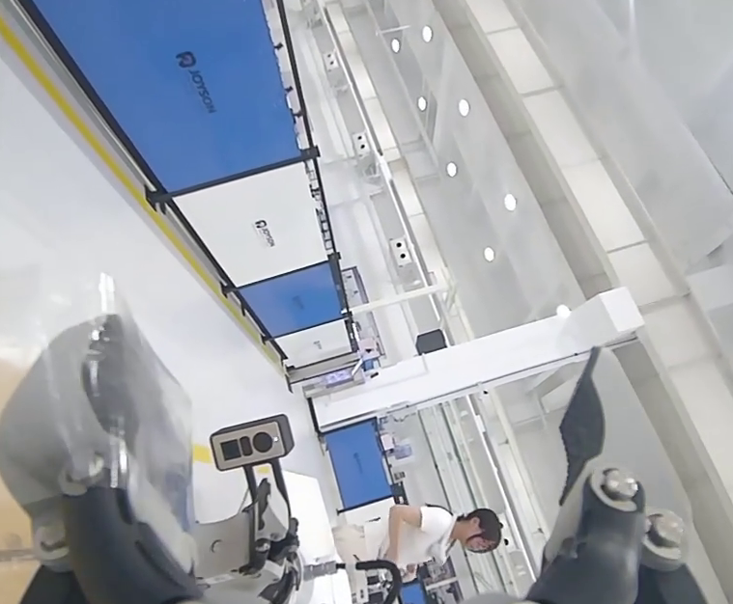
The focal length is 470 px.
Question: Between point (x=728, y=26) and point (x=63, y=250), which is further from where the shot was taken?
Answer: Point (x=728, y=26)

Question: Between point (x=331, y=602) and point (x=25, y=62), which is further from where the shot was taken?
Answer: Point (x=25, y=62)

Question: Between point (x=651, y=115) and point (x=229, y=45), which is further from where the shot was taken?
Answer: Point (x=651, y=115)

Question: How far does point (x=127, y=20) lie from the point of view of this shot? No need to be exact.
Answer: Roughly 208 cm

